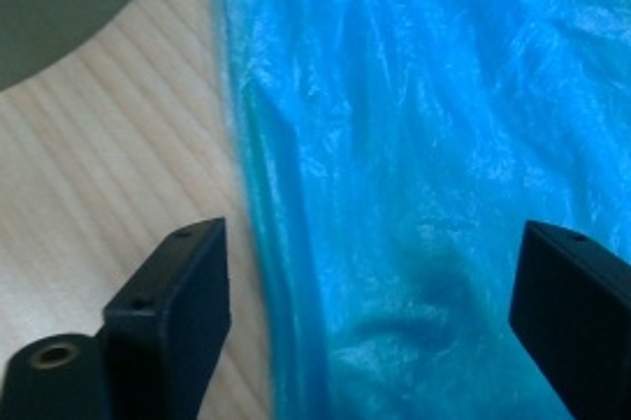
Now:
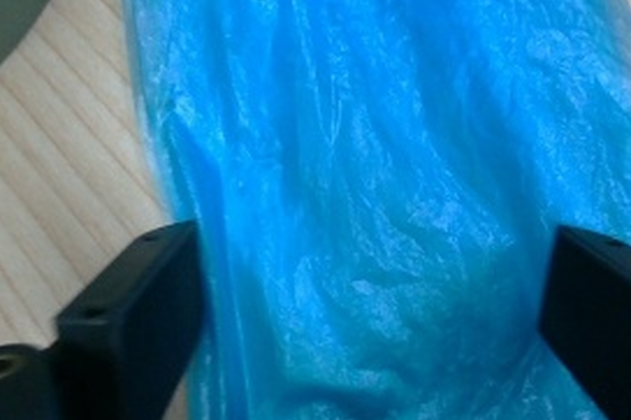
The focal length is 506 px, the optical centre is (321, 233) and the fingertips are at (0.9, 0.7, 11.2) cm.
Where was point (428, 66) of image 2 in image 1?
[485, 37]
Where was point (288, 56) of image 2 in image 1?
[359, 30]
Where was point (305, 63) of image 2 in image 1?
[374, 36]
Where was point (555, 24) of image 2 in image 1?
[601, 2]
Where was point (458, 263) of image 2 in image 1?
[512, 211]
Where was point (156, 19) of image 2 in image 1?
out of view
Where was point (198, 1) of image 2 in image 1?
out of view
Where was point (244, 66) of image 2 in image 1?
[319, 38]
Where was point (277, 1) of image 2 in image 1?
out of view
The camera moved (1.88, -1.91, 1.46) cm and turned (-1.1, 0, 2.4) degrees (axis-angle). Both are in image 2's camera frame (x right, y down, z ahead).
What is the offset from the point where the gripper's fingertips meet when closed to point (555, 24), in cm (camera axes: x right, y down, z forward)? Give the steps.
In image 1: (601, 2)
Lens distortion: small
Without the rotation = (601, 2) rotated by (1.1, 0, -2.4) degrees = (593, -22)
Shift in y = -22 − 24 = -46 px
Pixels from centre = -22 − 233 = -255 px
Depth = (focal length × move down − pixels from centre × move ahead) ÷ shift = (506 × (-1.91) − (-255) × 1.46) ÷ (-46) = (-966.46 − (-372.3)) ÷ (-46) = -594.16 ÷ (-46) = 12.9 cm
Right of the camera = (x − centre x) × depth ÷ focal length = (555 − 321) × 12.9 ÷ 506 = 6.0 cm
Down from the camera = (y − centre y) × depth ÷ focal length = (24 − 233) × 12.9 ÷ 506 = -5.3 cm
From the fingertips = (right, down, depth) − fingertips = (6.0, -5.3, 12.9) − (0.9, 0.7, 11.2) = (5.1, -6.0, 1.7) cm
Is that point where the fingertips would close? no
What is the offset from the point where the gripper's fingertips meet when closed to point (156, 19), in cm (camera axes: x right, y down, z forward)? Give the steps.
In image 1: out of view, so can't triangulate
Depth by eye ≈ 12.0 cm
Right of the camera = (x − centre x) × depth ÷ focal length = (156 − 321) × 12.0 ÷ 506 = -3.9 cm
Down from the camera = (y − centre y) × depth ÷ focal length = (19 − 233) × 12.0 ÷ 506 = -5.1 cm
From the fingertips = (right, down, depth) − fingertips = (-3.9, -5.1, 12.0) − (0.9, 0.7, 11.2) = (-4.8, -5.8, 0.8) cm
Is that point where the fingertips would close? no
